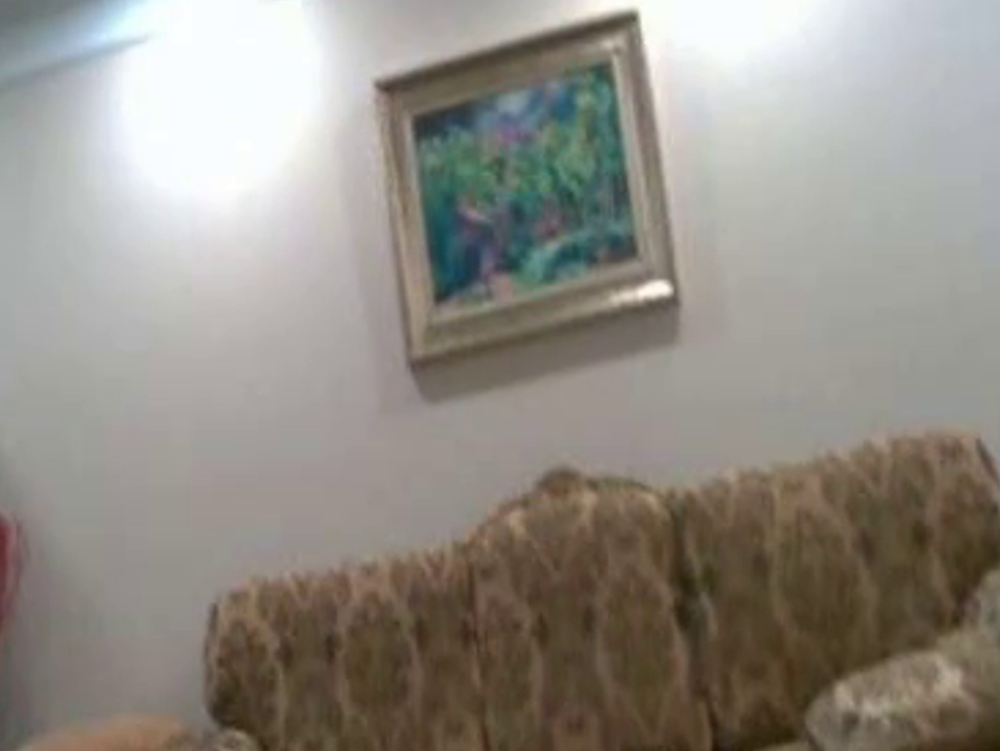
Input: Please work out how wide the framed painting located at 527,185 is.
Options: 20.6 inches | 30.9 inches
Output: 30.9 inches
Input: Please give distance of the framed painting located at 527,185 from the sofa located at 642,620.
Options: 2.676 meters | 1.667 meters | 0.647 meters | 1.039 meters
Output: 1.039 meters
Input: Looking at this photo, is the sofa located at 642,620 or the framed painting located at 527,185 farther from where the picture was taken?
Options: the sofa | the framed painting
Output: the framed painting
